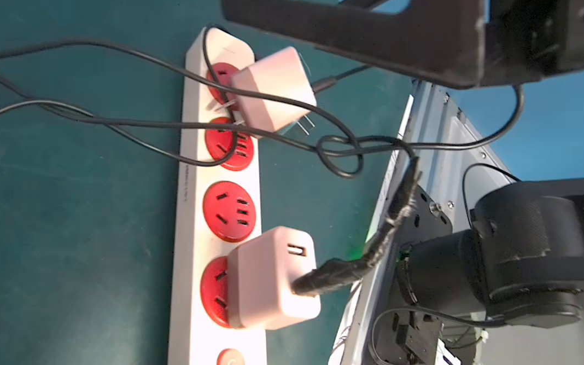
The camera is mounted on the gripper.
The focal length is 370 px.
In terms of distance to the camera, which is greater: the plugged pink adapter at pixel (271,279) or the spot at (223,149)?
the spot at (223,149)
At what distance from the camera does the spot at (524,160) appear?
57 centimetres
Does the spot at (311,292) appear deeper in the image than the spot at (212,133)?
no
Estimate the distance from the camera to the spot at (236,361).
19 centimetres
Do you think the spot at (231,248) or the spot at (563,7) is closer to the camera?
the spot at (563,7)
